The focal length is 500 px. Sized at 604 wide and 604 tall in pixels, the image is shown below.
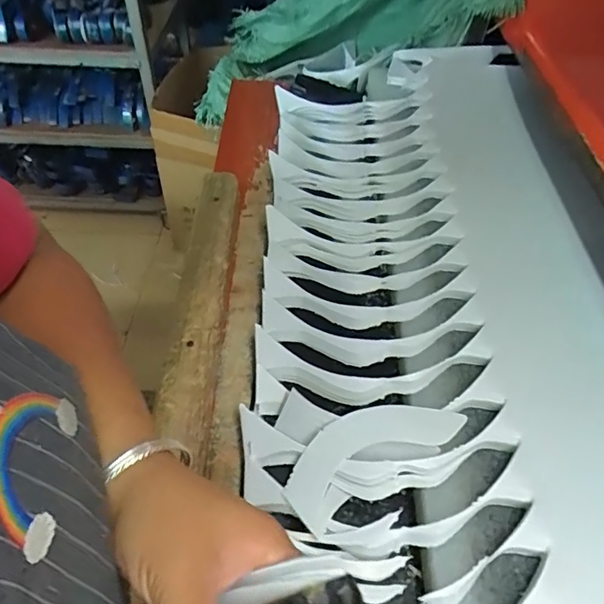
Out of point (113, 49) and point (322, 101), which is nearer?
point (322, 101)

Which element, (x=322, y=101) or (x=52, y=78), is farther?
(x=52, y=78)

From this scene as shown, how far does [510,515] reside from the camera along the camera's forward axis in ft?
1.192

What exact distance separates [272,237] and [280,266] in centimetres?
4.0

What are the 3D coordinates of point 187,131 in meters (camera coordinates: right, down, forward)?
(-0.329, -0.489, 1.432)

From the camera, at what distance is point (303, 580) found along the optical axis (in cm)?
22.8

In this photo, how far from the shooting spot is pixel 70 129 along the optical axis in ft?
5.418

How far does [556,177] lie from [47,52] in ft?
4.683

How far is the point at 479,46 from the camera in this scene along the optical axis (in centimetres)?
75.8

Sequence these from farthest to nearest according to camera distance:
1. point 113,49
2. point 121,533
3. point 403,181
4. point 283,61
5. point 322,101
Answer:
point 113,49
point 283,61
point 322,101
point 403,181
point 121,533

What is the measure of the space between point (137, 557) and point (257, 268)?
35.1 cm

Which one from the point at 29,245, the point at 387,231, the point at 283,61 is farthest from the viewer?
the point at 283,61

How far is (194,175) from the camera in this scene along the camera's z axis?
60.08 inches

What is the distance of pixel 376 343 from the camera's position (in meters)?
0.448

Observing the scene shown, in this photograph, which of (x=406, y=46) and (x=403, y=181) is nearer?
(x=403, y=181)

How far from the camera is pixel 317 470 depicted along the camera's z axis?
381mm

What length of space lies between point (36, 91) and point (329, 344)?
5.368 ft

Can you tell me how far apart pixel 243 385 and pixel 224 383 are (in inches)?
0.66

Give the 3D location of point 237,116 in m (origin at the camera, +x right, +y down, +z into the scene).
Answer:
(-0.094, -0.268, 0.720)

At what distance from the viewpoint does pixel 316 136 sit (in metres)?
0.667

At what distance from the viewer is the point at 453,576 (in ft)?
1.075

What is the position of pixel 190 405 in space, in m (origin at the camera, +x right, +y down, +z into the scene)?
(-0.089, 0.082, 0.397)

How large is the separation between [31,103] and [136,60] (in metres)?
0.467
